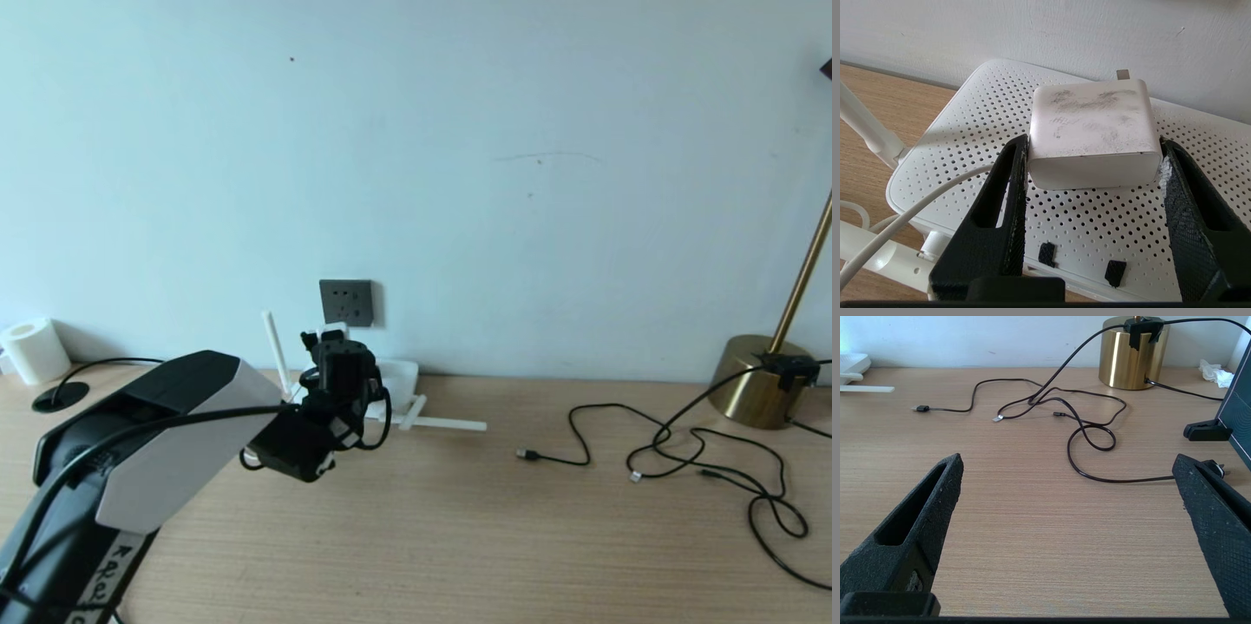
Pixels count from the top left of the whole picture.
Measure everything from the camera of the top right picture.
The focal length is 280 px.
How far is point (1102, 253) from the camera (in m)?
0.127
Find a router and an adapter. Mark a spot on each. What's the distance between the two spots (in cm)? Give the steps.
Router: at (1095, 223), depth ≈ 13.5 cm
Adapter: at (1095, 128), depth ≈ 13.0 cm
Gap across the image ≈ 4.5 cm
Depth gap = 13.5 - 13.0 = 0.5 cm
Total distance = √(gap across the image² + depth gap²) = √(4.5² + 0.5²) = 4.5 cm
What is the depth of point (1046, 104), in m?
0.141
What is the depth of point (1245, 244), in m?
0.082
